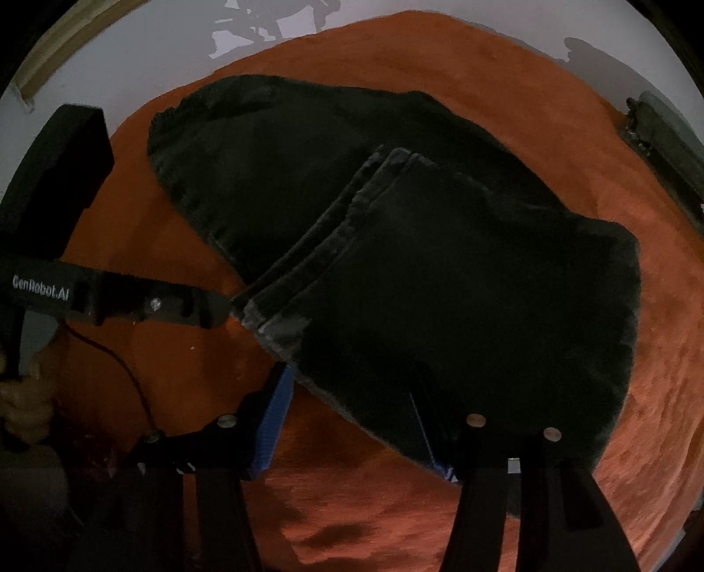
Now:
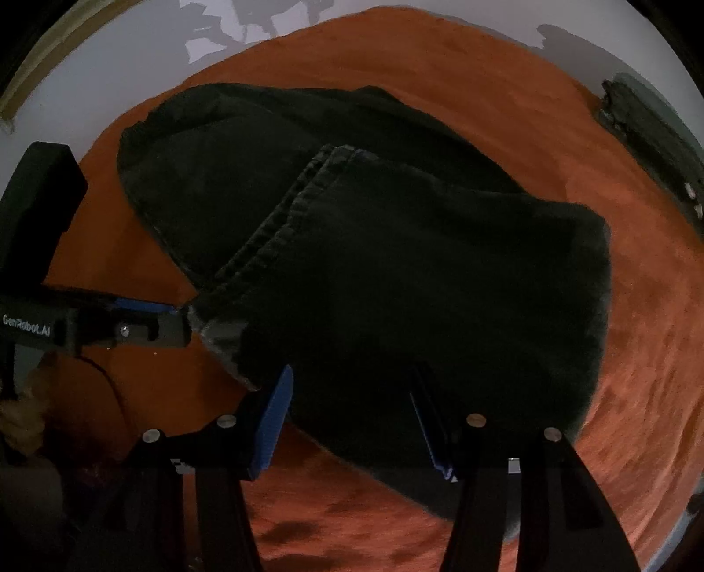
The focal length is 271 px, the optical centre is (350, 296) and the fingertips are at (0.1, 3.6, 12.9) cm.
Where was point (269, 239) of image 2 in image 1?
[328, 235]
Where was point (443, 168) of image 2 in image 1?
[491, 177]
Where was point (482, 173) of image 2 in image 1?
[525, 185]
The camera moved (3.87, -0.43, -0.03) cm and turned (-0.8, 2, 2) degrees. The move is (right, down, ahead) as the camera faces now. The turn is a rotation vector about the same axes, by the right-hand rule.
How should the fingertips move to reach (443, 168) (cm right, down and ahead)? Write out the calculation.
In image 1: (491, 177)
Lens distortion: too large to triangulate
Depth: about 21.6 cm
Right of the camera: about 8.4 cm
Down from the camera: about -11.7 cm
From the fingertips = (right, down, depth) - fingertips = (8.4, -11.7, 21.6) - (0.1, 3.6, 12.9) = (8.3, -15.3, 8.7) cm
Between the fingers? no
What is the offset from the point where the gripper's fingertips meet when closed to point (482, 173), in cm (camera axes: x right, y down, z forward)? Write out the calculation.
In image 1: (525, 185)
Lens distortion: too large to triangulate
Depth: about 21.3 cm
Right of the camera: about 12.3 cm
Down from the camera: about -11.5 cm
From the fingertips = (right, down, depth) - fingertips = (12.3, -11.5, 21.3) - (0.1, 3.6, 12.9) = (12.2, -15.1, 8.4) cm
Between the fingers? no
